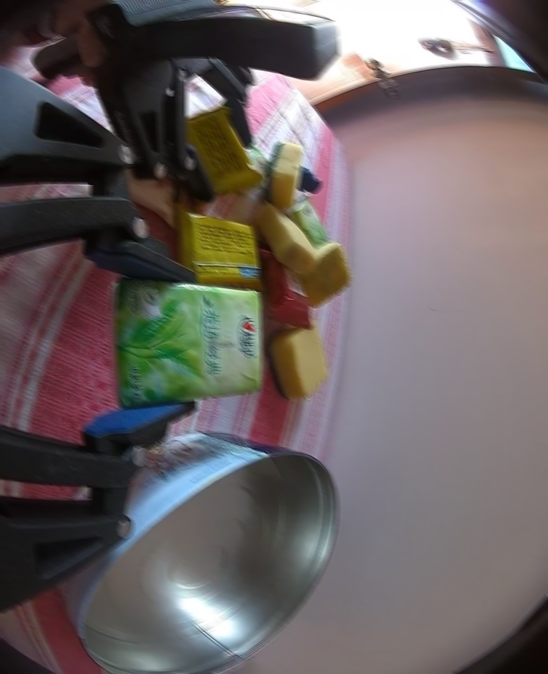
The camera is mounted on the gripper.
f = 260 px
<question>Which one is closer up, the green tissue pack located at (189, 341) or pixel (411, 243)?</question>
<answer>Pretty sure it's the green tissue pack located at (189, 341).</answer>
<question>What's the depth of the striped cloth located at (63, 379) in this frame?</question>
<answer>12.2 cm or so.</answer>
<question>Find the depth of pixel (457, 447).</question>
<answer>Somewhere near 26.3 cm.</answer>
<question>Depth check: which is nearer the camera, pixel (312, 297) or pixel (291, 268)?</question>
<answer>Closer: pixel (291, 268)</answer>
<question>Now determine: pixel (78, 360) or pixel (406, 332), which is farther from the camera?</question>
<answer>My answer is pixel (406, 332).</answer>
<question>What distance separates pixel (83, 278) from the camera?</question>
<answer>Pixel (83, 278) sits about 13.4 cm away.</answer>
